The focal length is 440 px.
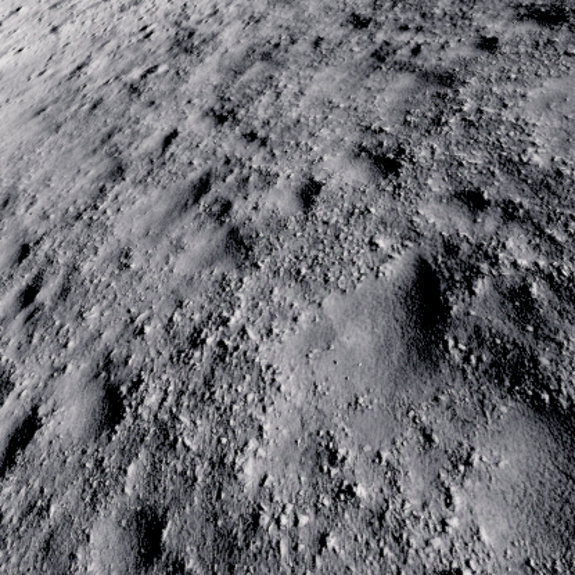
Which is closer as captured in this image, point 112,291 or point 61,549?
point 61,549

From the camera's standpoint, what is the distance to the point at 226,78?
972cm

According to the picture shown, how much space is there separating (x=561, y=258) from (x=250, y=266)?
3.06m

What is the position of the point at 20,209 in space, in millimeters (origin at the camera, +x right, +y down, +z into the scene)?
(-5027, -1490, 8308)

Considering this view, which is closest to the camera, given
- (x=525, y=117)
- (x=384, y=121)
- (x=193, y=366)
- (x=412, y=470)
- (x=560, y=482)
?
(x=560, y=482)

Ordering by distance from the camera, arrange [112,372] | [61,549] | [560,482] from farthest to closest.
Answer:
[112,372]
[61,549]
[560,482]

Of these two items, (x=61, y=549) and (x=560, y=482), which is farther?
(x=61, y=549)

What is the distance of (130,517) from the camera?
11.8 ft

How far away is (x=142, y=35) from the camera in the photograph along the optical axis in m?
14.2

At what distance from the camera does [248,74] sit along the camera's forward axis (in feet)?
31.0

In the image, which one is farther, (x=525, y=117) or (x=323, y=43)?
(x=323, y=43)

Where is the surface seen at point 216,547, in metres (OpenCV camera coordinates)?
(-0.48, 1.74, 3.21)

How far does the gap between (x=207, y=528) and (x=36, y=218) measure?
6.63 m

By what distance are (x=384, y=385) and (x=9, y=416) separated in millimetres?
3946

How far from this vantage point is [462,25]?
299 inches

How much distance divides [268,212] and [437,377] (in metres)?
3.11

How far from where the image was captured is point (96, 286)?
587cm

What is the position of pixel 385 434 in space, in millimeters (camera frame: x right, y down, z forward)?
(706, 1032, 3287)

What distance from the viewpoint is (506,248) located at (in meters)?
3.94

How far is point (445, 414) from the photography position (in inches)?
127

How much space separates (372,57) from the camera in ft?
26.0

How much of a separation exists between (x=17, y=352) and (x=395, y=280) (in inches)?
180

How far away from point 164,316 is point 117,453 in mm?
1482
